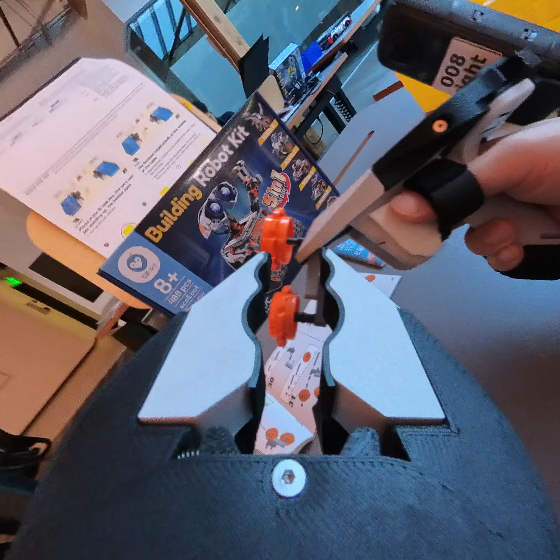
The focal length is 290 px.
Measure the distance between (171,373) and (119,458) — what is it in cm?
2.0

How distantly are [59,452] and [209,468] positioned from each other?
33mm

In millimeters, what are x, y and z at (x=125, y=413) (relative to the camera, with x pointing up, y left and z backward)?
(-30, 35, -67)

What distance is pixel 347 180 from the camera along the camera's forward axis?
1.817 feet

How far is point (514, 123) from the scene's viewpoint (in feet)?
0.563

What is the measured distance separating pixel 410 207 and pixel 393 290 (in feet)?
0.564

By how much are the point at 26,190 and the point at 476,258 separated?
0.593 metres

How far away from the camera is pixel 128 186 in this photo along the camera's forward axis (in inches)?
18.71

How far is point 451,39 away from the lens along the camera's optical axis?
0.533 ft

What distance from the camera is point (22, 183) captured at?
445 millimetres

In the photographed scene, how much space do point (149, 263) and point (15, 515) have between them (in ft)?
1.579

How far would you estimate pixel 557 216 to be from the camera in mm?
143

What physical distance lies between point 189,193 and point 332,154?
47.0cm

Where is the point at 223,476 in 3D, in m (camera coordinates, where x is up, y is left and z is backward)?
(-0.035, 0.010, -0.051)

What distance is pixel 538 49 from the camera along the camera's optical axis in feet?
0.479

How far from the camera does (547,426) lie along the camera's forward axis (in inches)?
6.03

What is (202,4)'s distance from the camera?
255.4 cm

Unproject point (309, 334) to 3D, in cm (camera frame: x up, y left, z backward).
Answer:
(-6.8, -3.8, -35.3)
